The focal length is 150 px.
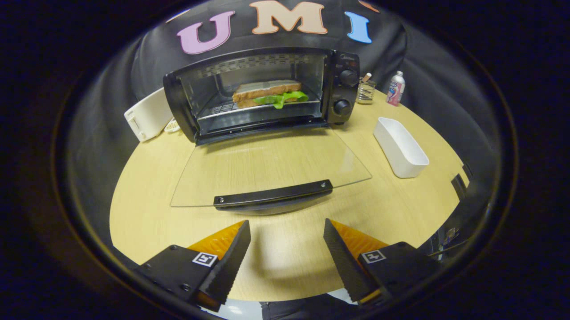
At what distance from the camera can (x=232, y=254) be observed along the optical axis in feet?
0.260

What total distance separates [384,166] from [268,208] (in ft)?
0.710

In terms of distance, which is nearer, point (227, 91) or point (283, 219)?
point (283, 219)

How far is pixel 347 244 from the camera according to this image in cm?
8.9

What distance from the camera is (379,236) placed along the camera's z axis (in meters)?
0.137

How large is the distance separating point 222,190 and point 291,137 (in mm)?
174

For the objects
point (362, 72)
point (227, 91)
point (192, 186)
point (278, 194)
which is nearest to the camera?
point (278, 194)

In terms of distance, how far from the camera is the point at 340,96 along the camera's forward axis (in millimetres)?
233

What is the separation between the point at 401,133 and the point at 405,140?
2.6 centimetres

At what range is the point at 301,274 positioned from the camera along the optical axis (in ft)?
0.370

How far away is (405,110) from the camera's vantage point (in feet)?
1.495

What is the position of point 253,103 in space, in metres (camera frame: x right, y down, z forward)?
(-0.058, -0.121, 0.220)

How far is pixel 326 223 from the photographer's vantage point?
138 millimetres

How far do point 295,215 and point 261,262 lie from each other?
0.257ft

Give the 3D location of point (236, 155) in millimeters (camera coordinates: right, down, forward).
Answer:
(-94, -21, 252)

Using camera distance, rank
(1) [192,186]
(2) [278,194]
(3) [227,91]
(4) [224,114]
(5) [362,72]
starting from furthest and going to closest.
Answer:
(5) [362,72], (3) [227,91], (4) [224,114], (1) [192,186], (2) [278,194]

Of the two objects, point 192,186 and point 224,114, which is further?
point 224,114

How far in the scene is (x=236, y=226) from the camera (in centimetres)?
12.6

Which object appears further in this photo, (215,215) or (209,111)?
(209,111)

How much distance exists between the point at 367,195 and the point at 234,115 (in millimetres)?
273

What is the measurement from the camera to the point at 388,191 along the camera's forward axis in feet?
0.610

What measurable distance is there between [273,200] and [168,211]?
0.181 m

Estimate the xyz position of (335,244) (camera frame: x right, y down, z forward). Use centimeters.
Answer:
(3.9, 7.6, 10.2)
